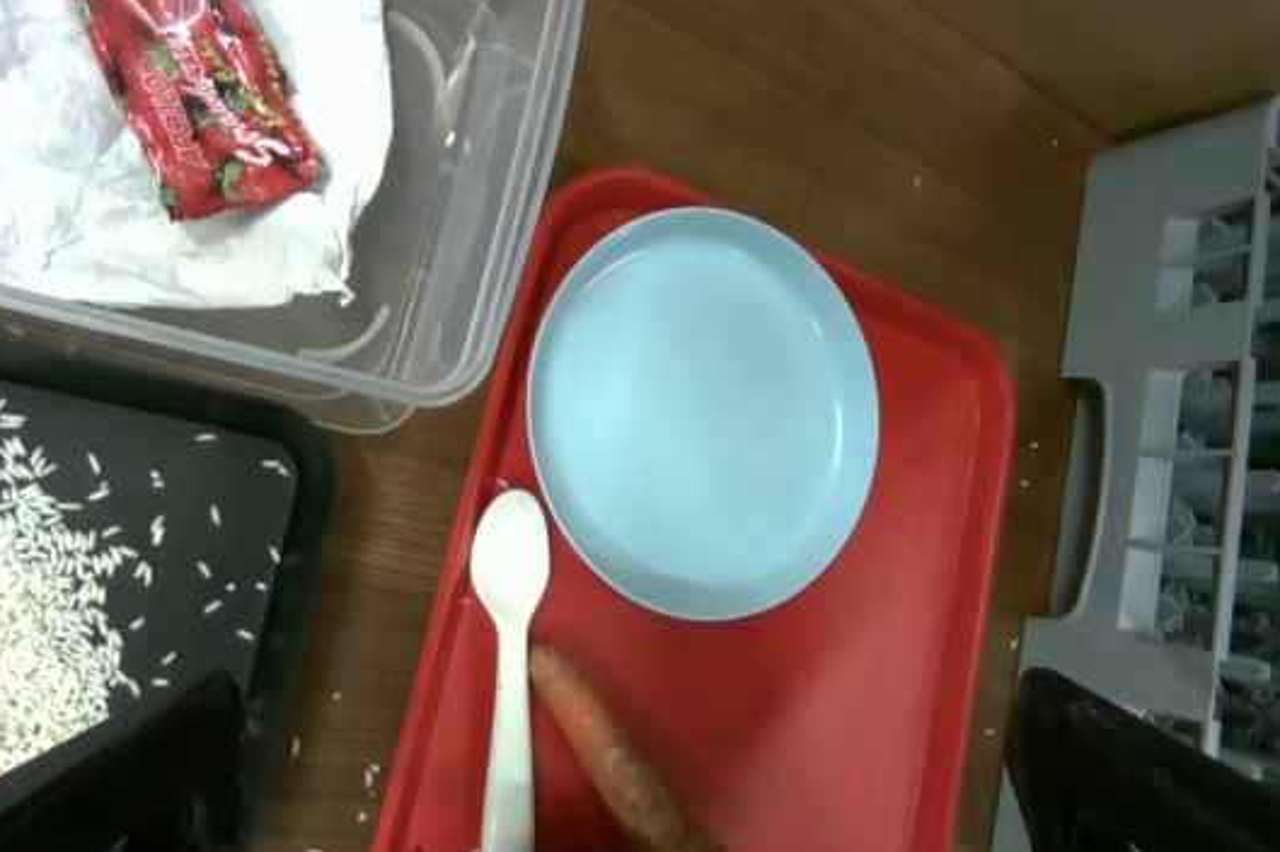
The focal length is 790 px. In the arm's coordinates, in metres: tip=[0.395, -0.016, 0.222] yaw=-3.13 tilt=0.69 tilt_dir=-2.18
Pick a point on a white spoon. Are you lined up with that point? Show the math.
White spoon: at (511, 550)
Where the gripper would land if lowered vertically: (369, 560)
Gap right in the image ≈ 0.053 m
Gap up in the image ≈ 0.003 m
Image right, in the arm's axes = (cos(yaw), sin(yaw)) = (cos(-3.13), sin(-3.13)) = (-1.000, -0.012)
Image up, in the arm's axes = (-sin(yaw), cos(yaw)) = (0.012, -1.000)
Move = gap right × image right + gap up × image up = 0.053 × (-1.000, -0.012) + 0.003 × (0.012, -1.000) = (-0.053, -0.004) m
Target = tip + move = (0.395, -0.016) + (-0.053, -0.004) = (0.342, -0.020) m
Length of the move = √((-0.053)² + (-0.004)²) = 0.053 m
Lined up (within 0.02 m)? 0.053 ≥ 0.02, so no
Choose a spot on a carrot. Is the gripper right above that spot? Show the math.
Carrot: at (661, 814)
Where the gripper would land if lowered vertically: (369, 560)
Gap right in the image ≈ 0.116 m
Gap up in the image ≈ -0.105 m
Image right, in the arm's axes = (cos(yaw), sin(yaw)) = (cos(-3.13), sin(-3.13)) = (-1.000, -0.012)
Image up, in the arm's axes = (-sin(yaw), cos(yaw)) = (0.012, -1.000)
Move = gap right × image right + gap up × image up = 0.116 × (-1.000, -0.012) + (-0.105) × (0.012, -1.000) = (-0.117, 0.104) m
Target = tip + move = (0.395, -0.016) + (-0.117, 0.104) = (0.278, 0.088) m
Length of the move = √((-0.117)² + 0.104²) = 0.157 m
Lined up (within 0.02 m)? 0.157 ≥ 0.02, so no
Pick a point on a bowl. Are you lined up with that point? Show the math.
Bowl: at (705, 393)
Where the gripper would land if lowered vertically: (369, 560)
Gap right in the image ≈ 0.148 m
Gap up in the image ≈ 0.075 m
Image right, in the arm's axes = (cos(yaw), sin(yaw)) = (cos(-3.13), sin(-3.13)) = (-1.000, -0.012)
Image up, in the arm's axes = (-sin(yaw), cos(yaw)) = (0.012, -1.000)
Move = gap right × image right + gap up × image up = 0.148 × (-1.000, -0.012) + 0.075 × (0.012, -1.000) = (-0.147, -0.077) m
Target = tip + move = (0.395, -0.016) + (-0.147, -0.077) = (0.248, -0.093) m
Length of the move = √((-0.147)² + (-0.077)²) = 0.166 m
Lined up (within 0.02 m)? 0.166 ≥ 0.02, so no
